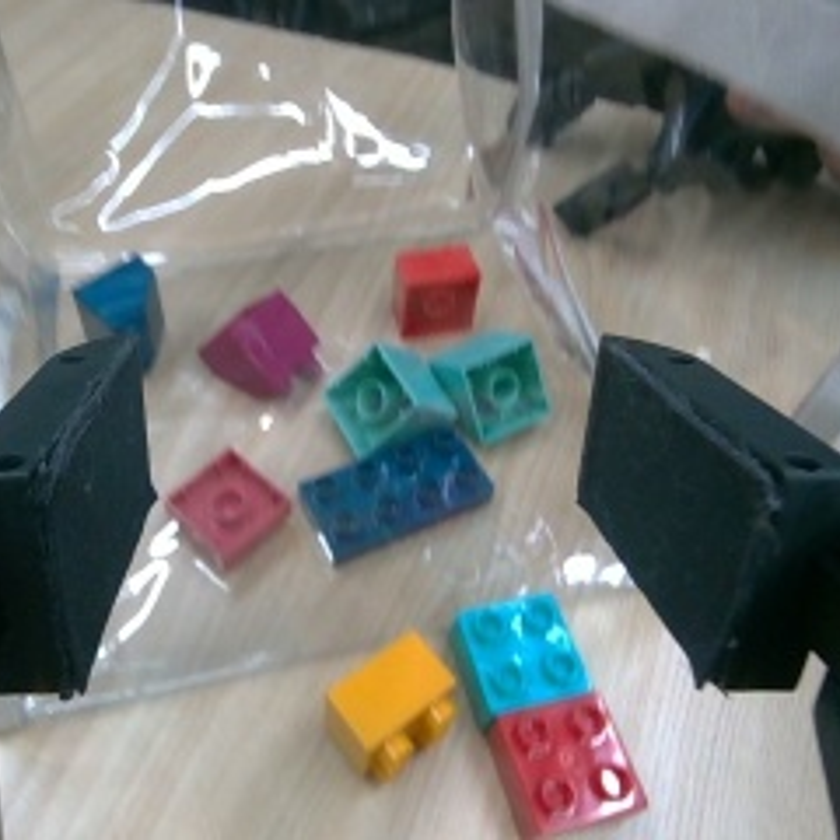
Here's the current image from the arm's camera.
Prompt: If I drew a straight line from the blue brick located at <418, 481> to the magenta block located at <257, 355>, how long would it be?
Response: ~0.078 m

